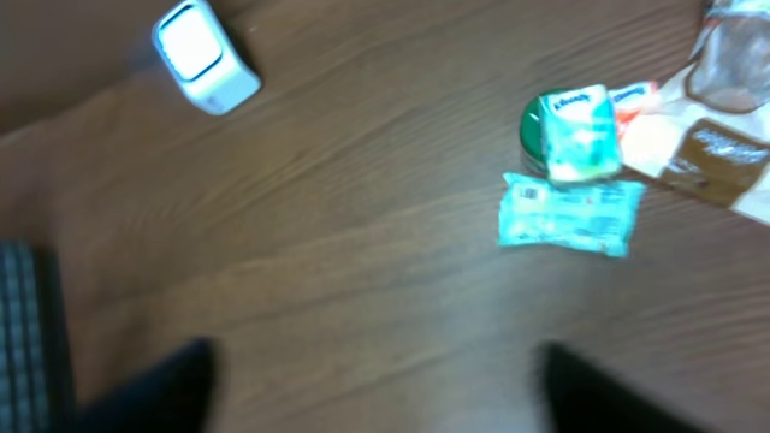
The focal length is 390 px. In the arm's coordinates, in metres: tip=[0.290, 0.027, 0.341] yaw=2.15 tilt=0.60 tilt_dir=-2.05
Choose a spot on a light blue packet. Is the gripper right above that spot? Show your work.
Light blue packet: at (566, 214)
Spot straight below the gripper: (485, 274)
Gap right in the picture ≈ 0.080 m
Gap up in the picture ≈ 0.061 m
Picture right, in the arm's axes = (cos(yaw), sin(yaw)) = (cos(2.15), sin(2.15)) = (-0.547, 0.837)
Picture up, in the arm's axes = (-sin(yaw), cos(yaw)) = (-0.837, -0.547)
Move = gap right × picture right + gap up × picture up = 0.080 × (-0.547, 0.837) + 0.061 × (-0.837, -0.547) = (-0.095, 0.034) m
New position = tip + move = (0.290, 0.027) + (-0.095, 0.034) = (0.195, 0.061) m
Length of the move = √((-0.095)² + 0.034²) = 0.101 m
Lined up (within 0.02 m)? 0.101 ≥ 0.02, so no
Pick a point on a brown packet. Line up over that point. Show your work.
Brown packet: at (722, 159)
Spot straight below the gripper: (485, 274)
Gap right in the picture ≈ 0.210 m
Gap up in the picture ≈ 0.107 m
Picture right, in the arm's axes = (cos(yaw), sin(yaw)) = (cos(2.15), sin(2.15)) = (-0.547, 0.837)
Picture up, in the arm's axes = (-sin(yaw), cos(yaw)) = (-0.837, -0.547)
Move = gap right × picture right + gap up × picture up = 0.210 × (-0.547, 0.837) + 0.107 × (-0.837, -0.547) = (-0.204, 0.117) m
New position = tip + move = (0.290, 0.027) + (-0.204, 0.117) = (0.086, 0.144) m
Length of the move = √((-0.204)² + 0.117²) = 0.235 m
Lined up before the move (within 0.02 m)? 0.235 ≥ 0.02, so no
